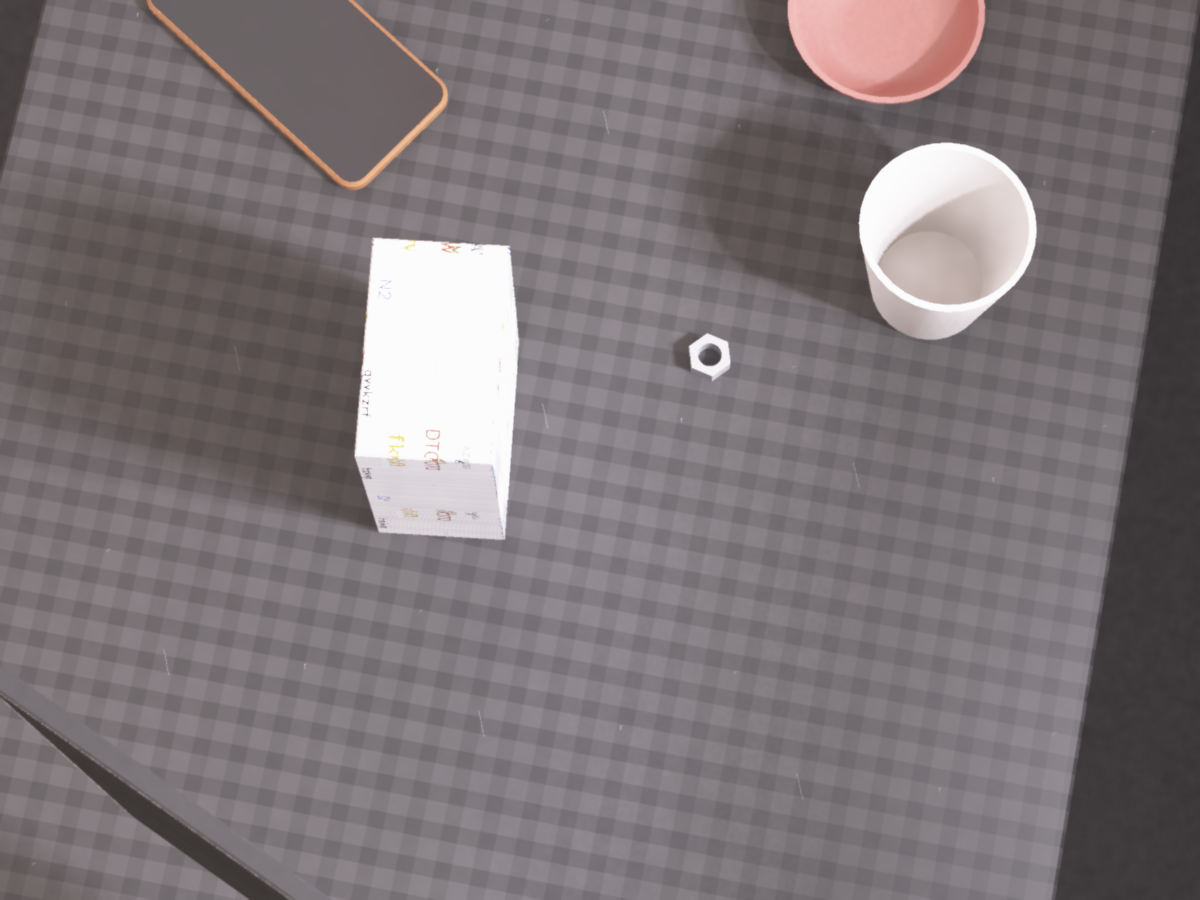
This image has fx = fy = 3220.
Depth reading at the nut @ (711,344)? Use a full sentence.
The camera depth at the nut @ (711,344) is 5.3 feet.

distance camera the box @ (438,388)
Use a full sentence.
The camera depth at the box @ (438,388) is 4.8 feet.

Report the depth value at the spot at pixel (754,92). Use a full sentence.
The spot at pixel (754,92) lies at roughly 5.4 feet from the camera.

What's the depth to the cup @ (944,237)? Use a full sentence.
The camera is separated from the cup @ (944,237) by 5.4 feet.

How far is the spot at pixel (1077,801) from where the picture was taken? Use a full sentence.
The distance between the lens and the spot at pixel (1077,801) is 7.2 feet.

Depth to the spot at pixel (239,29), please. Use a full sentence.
Relative to the camera, the spot at pixel (239,29) sits at a depth of 5.4 feet.

